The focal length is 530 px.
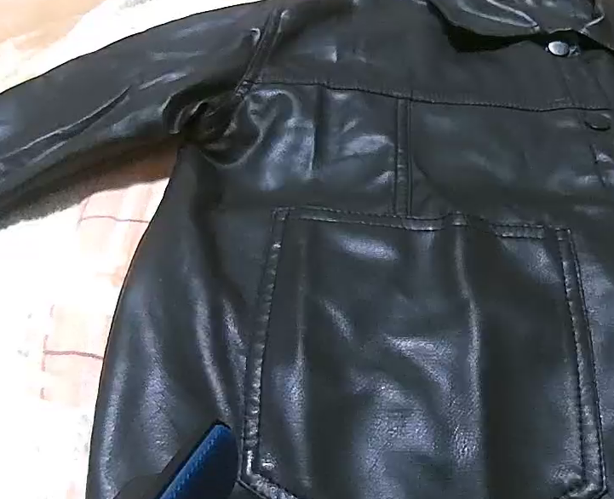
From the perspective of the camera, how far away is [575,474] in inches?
5.60

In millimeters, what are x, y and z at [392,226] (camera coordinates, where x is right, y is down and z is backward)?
(37, -10, -225)

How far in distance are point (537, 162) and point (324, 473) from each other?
0.614 feet

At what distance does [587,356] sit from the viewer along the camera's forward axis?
168mm

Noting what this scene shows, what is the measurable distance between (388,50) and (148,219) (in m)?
0.182

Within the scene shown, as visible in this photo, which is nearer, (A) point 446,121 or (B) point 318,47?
(A) point 446,121

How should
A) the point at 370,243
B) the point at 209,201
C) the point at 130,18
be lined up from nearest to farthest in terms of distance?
1. the point at 370,243
2. the point at 209,201
3. the point at 130,18

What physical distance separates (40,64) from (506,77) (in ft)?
1.436

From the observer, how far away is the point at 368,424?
0.169m

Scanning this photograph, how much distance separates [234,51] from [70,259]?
0.164 m

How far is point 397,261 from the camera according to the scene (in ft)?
0.699

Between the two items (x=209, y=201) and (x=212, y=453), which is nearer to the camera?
(x=212, y=453)

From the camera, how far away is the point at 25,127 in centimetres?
30.9

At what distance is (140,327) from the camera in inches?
8.42

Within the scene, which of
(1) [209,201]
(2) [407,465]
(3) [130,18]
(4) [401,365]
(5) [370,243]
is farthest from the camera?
(3) [130,18]

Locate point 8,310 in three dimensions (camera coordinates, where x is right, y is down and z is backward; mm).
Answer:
(-156, 27, -236)

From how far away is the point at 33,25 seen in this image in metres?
0.546

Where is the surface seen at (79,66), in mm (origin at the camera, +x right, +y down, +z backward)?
(-176, -133, -349)

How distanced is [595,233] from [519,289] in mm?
53

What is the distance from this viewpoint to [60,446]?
7.47 inches

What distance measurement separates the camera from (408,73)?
0.993 ft

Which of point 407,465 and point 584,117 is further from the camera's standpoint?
point 584,117

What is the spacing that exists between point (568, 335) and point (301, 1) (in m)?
0.304
